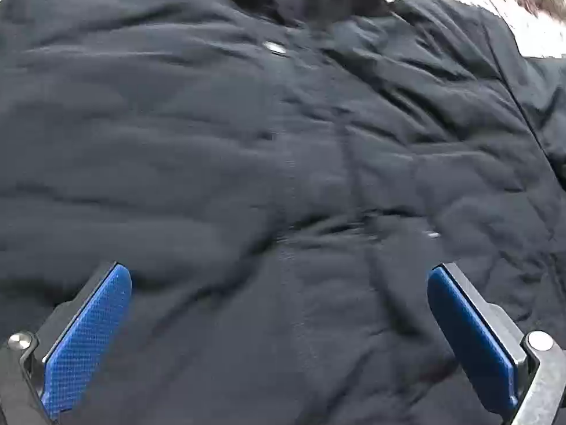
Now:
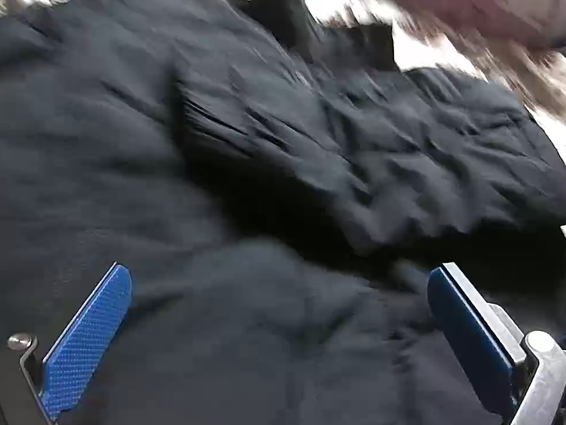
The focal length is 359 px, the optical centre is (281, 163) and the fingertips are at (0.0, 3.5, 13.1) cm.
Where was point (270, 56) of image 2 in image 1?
[229, 34]
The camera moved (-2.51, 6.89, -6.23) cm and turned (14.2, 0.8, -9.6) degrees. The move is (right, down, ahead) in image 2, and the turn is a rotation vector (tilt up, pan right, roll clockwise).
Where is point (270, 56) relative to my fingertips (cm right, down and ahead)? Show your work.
Same point in image 1: (229, 34)
Lens distortion: small
Corrected for the turn = (229, 34) rotated by (-14.2, -0.8, 9.6) degrees = (241, 121)
Disparity in y = 121 - 56 = 65 px
Pixels from centre = 121 - 163 = -42 px
Depth = (focal length * move down - pixels from centre * move ahead) / disparity = (359 * 6.89 - (-42) * (-6.23)) / 65 = (2473.51 - 261.66) / 65 = 2211.85 / 65 = 34.0 cm
Right of the camera ~ -1.1 cm
Down from the camera ~ -10.4 cm
Offset = (right, down, depth) - fingertips = (-1.1, -10.4, 34.0) - (0.0, 3.5, 13.1) = (-1.1, -13.9, 20.9) cm
Would closing now pinch that exact spot? no
